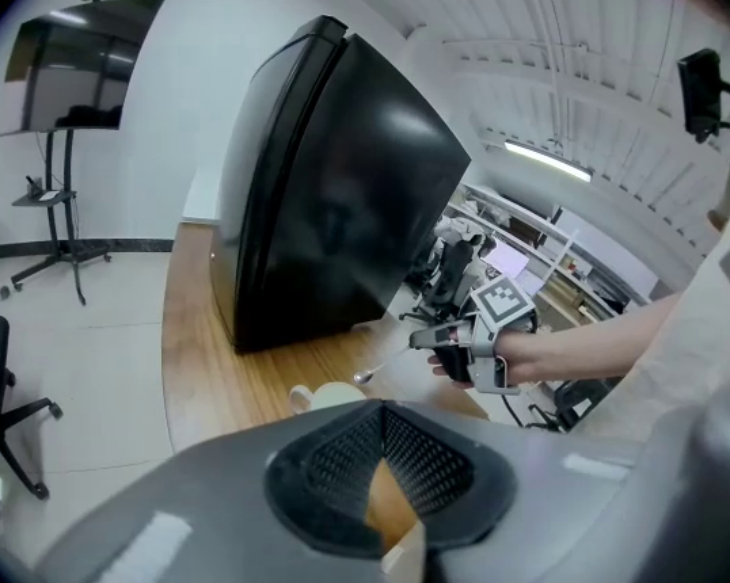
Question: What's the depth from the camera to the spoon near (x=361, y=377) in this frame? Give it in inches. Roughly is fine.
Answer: 15 inches.

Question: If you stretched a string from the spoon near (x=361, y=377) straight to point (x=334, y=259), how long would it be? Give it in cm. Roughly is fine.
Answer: 24 centimetres.

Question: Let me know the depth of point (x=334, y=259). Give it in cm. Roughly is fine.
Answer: 33 centimetres.

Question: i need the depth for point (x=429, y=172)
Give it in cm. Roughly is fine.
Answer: 33 centimetres.

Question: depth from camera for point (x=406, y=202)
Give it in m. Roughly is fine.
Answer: 0.34 metres.

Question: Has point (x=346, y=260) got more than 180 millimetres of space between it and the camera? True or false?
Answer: True.

